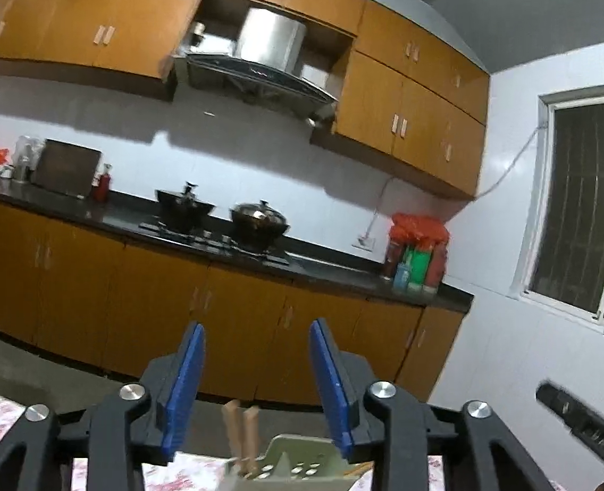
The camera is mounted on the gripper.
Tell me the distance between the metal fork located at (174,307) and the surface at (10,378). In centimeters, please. There isn't a metal fork in this view.
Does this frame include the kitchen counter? Yes.
